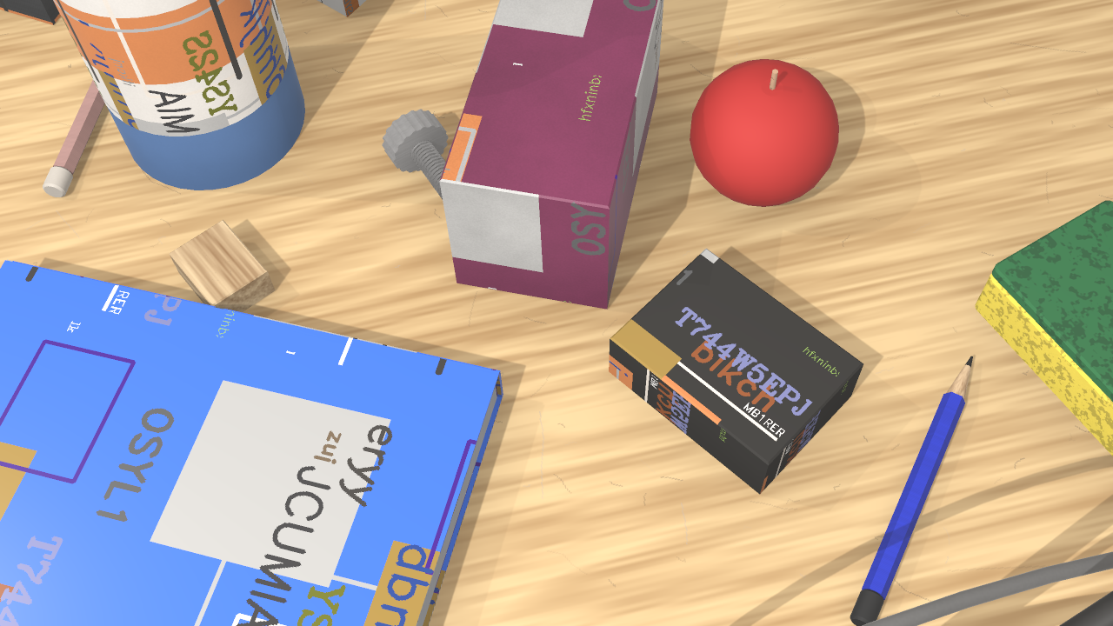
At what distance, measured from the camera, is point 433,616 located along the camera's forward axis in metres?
0.478

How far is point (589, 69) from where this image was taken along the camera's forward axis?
52.0 centimetres

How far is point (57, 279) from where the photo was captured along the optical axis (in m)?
0.536

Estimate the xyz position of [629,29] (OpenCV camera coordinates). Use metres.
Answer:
(0.031, -0.122, 0.531)

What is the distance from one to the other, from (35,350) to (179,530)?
10.9 centimetres

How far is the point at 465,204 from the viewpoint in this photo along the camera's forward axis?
1.647 feet

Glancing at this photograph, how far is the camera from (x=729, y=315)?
51.0 centimetres

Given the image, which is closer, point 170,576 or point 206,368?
point 170,576

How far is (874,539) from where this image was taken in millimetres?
490

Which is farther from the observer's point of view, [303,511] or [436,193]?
[436,193]

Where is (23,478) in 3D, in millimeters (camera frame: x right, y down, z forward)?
(-210, 65, 488)

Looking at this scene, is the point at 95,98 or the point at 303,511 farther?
the point at 95,98

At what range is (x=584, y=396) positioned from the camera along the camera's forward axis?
526mm

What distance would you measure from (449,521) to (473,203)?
127 mm

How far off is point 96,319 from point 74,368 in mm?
24

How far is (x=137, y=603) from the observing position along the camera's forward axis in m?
0.460

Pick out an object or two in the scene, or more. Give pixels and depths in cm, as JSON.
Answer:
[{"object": "box", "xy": [733, 369], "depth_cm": 49.7}, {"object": "pencil", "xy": [911, 502], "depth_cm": 48.9}]

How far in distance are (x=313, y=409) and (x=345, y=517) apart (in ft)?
0.162
